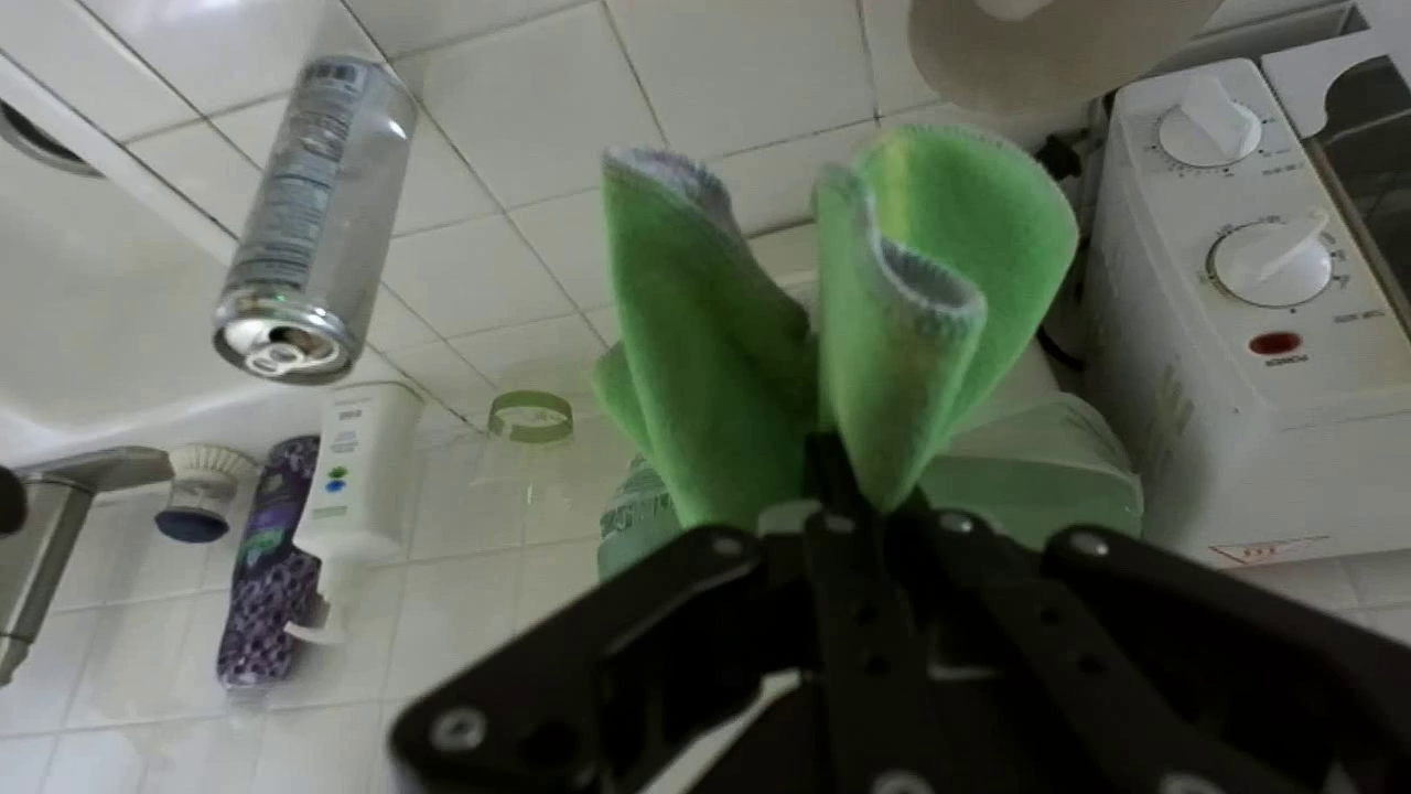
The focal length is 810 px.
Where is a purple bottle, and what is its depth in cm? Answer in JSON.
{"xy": [269, 551], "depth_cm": 67.7}
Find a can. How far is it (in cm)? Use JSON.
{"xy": [313, 211], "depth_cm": 33.2}
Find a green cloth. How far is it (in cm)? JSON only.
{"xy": [722, 364], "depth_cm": 17.0}
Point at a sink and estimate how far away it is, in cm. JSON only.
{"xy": [104, 292], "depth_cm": 77.5}
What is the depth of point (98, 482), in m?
0.79
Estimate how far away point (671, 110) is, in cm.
42.4
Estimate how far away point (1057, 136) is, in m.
0.45
